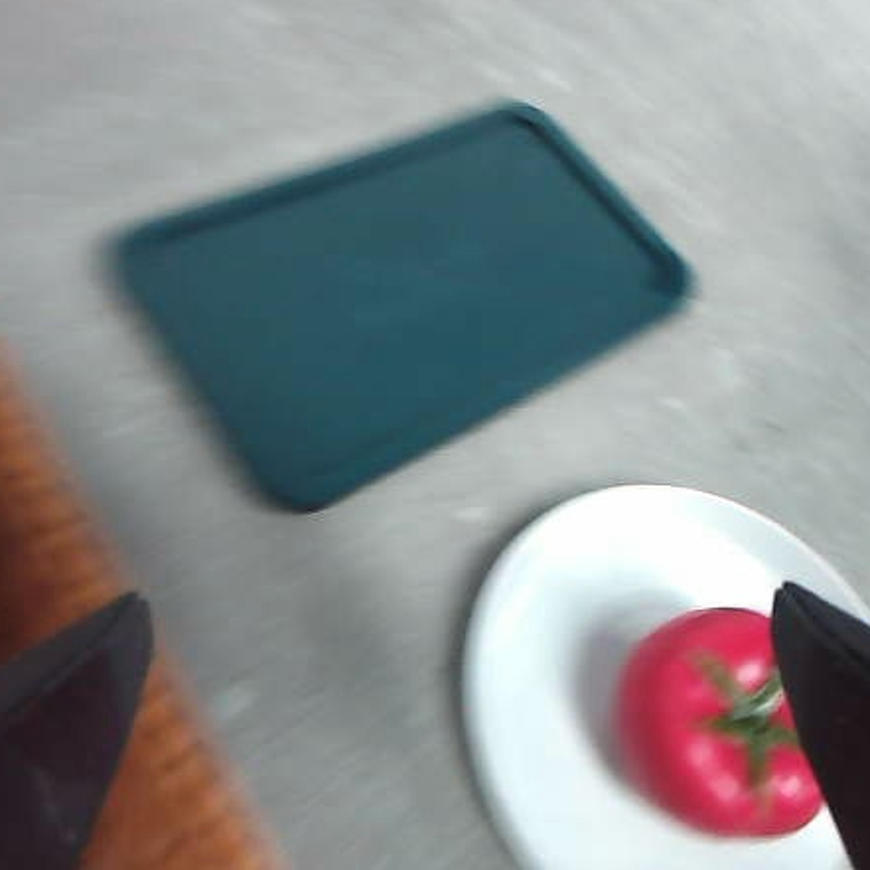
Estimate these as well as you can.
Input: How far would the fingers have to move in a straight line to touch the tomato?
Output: 8.6 inches
